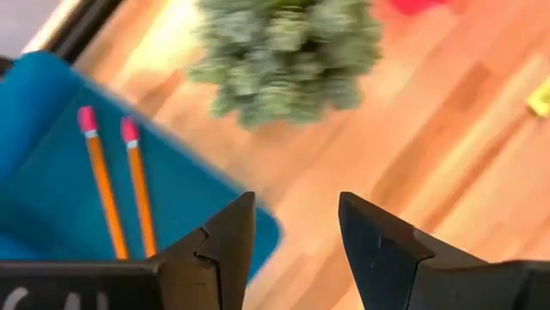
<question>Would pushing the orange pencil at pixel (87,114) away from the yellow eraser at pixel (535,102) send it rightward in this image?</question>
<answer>no</answer>
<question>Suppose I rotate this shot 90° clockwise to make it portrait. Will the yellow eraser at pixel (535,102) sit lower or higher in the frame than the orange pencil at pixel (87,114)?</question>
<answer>lower</answer>
